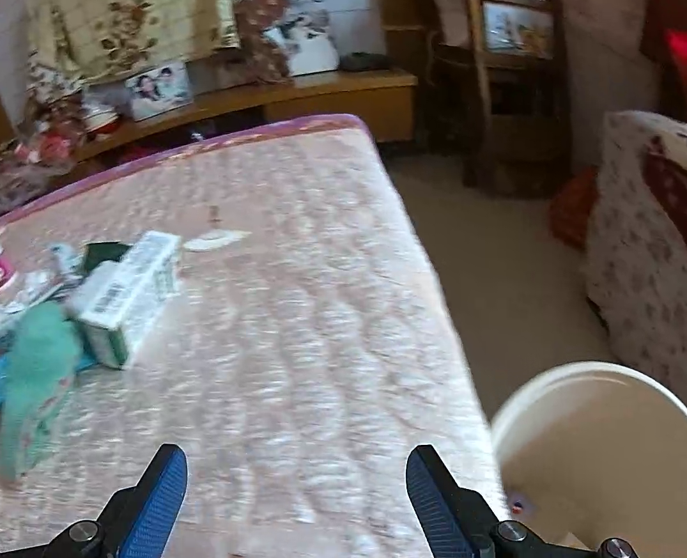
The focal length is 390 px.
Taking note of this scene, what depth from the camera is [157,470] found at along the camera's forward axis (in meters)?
0.083

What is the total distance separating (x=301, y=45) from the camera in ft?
4.583

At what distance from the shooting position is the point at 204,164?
1.880ft

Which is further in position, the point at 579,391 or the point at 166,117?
the point at 166,117

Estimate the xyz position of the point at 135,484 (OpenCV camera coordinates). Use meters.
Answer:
(-0.115, 0.111, 0.174)

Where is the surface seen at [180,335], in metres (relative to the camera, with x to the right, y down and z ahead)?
(-0.119, 0.039, 0.269)

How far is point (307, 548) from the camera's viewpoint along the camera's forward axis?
14.6 cm

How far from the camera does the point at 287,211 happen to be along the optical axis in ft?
1.313

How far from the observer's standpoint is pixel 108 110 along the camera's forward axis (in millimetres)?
1305

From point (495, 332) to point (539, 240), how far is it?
438mm

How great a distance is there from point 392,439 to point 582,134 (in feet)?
4.640

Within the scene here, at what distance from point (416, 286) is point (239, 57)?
1.495m

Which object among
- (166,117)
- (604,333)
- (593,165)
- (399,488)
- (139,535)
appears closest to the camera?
(139,535)

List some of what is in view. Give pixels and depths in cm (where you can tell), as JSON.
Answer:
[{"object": "wooden rack", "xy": [511, 64], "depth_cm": 110.5}, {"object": "white bucket", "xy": [684, 410]}, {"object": "white-and-green carton", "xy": [128, 294], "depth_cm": 23.8}, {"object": "patterned sofa", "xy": [684, 256]}]

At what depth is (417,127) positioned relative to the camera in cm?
157.7

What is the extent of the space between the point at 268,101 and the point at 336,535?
137.8cm

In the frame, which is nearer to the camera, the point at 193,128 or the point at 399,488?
the point at 399,488

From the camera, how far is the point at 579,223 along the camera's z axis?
3.284 feet
